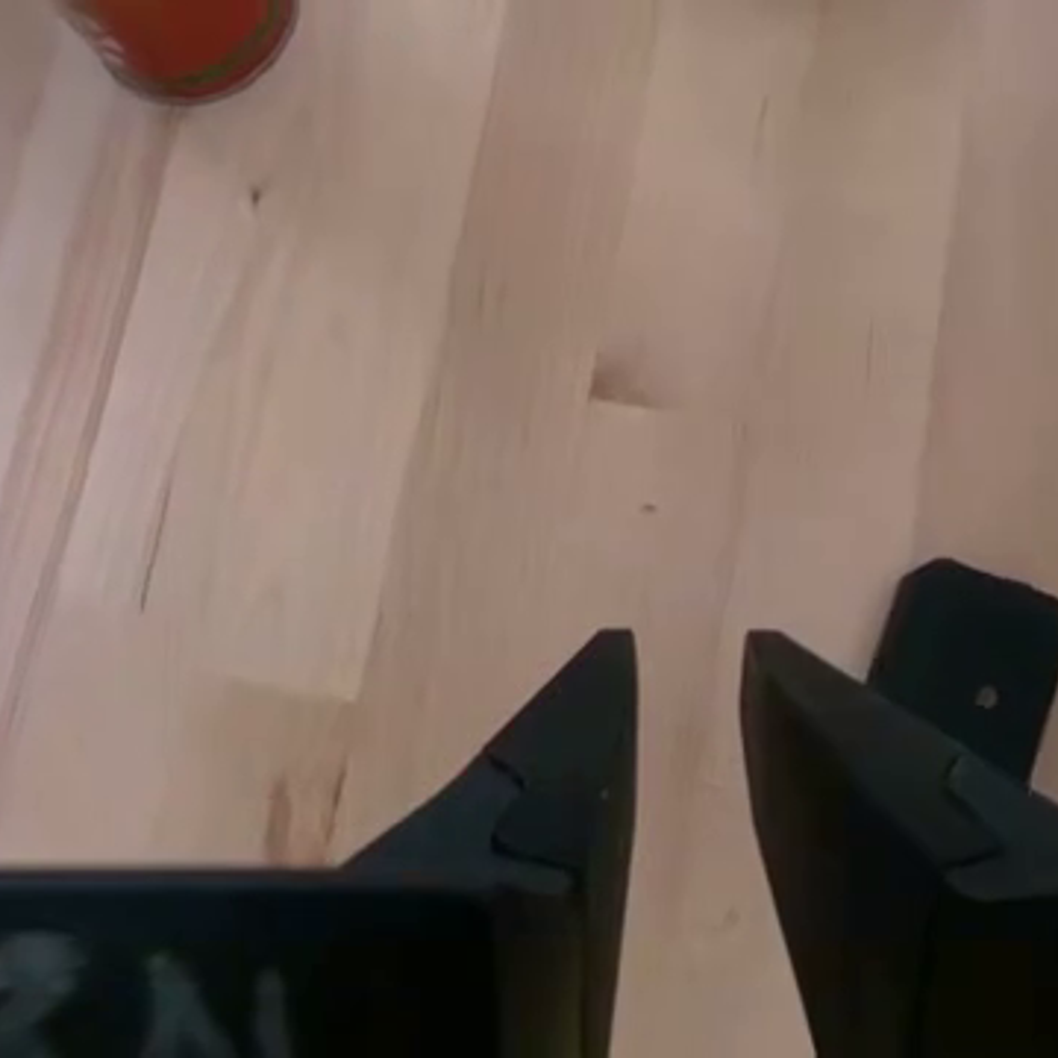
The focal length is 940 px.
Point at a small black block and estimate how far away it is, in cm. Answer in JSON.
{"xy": [977, 633], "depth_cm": 23.6}
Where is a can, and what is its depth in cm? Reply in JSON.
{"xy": [186, 48], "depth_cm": 27.5}
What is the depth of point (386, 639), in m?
0.263
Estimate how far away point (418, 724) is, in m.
0.259
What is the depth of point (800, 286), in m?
0.274
